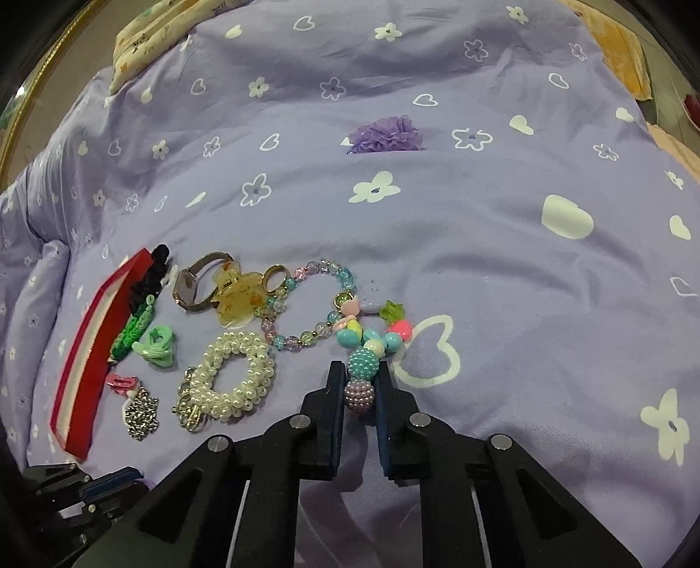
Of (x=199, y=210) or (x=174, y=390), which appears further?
(x=199, y=210)

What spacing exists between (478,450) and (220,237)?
0.277 meters

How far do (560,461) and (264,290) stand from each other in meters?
0.191

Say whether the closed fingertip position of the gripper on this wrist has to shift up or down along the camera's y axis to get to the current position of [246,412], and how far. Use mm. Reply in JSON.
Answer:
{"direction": "down", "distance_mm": 25}

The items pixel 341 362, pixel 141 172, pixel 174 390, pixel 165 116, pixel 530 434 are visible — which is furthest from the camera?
pixel 141 172

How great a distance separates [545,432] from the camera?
70 mm

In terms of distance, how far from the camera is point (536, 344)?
100 mm

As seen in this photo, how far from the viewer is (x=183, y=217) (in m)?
0.319

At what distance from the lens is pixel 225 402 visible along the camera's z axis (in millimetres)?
129

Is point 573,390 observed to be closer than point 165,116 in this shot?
Yes

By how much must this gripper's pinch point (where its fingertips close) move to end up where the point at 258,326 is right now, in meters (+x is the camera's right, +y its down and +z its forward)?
(-0.065, -0.019, 0.038)

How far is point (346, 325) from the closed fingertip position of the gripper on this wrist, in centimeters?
2.7

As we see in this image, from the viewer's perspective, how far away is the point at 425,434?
0.228ft

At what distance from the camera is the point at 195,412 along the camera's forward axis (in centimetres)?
13.6

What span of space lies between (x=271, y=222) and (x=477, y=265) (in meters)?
0.177

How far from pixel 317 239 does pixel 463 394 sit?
0.147 m

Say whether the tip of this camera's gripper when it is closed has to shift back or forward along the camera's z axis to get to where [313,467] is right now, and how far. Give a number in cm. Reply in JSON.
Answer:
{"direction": "back", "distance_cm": 6.7}

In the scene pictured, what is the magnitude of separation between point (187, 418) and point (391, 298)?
5.87 inches

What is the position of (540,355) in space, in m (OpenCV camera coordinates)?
(0.080, 0.024, 0.095)

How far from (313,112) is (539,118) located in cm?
35.1

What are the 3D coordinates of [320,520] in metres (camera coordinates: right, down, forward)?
(-0.014, 0.090, 0.082)

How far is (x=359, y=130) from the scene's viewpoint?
0.814 ft

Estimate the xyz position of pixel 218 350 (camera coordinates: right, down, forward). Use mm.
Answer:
(-89, 33, 155)

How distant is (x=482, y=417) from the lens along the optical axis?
0.086 meters

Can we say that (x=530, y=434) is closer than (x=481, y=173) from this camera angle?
Yes

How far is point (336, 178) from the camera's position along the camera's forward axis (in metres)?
0.233

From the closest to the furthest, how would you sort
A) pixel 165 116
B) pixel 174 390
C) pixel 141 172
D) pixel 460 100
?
pixel 174 390 < pixel 460 100 < pixel 165 116 < pixel 141 172
